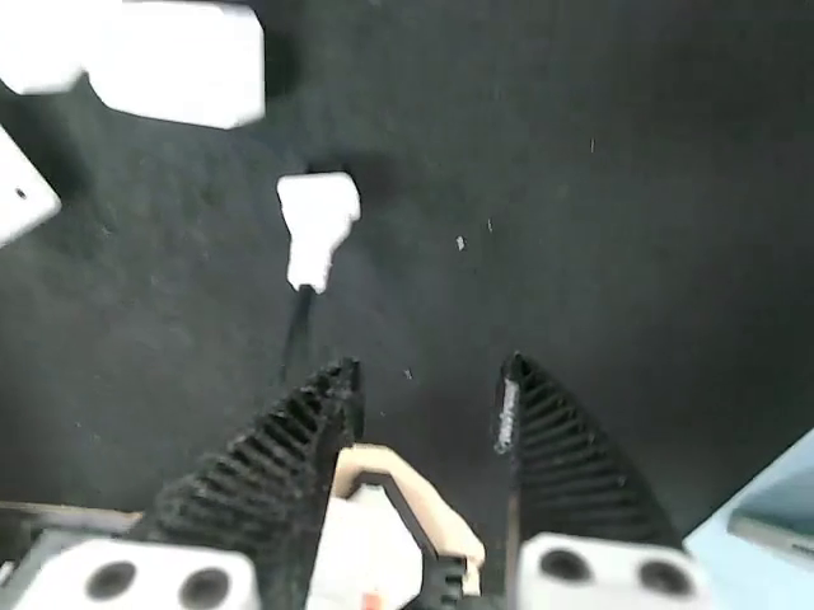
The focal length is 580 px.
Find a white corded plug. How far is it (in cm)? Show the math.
Location: (321, 206)
Edge pixels: (316, 175), (328, 276)
Span in the image = √((328 − 316)² + (276 − 175)²) = 102 px
True span ≈ 3.7 cm
Depth = focal length × true span ÷ span in the image = 580 × 3.7 ÷ 102 = 21.0 cm
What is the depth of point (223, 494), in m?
0.091
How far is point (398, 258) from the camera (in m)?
0.208
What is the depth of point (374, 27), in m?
0.175
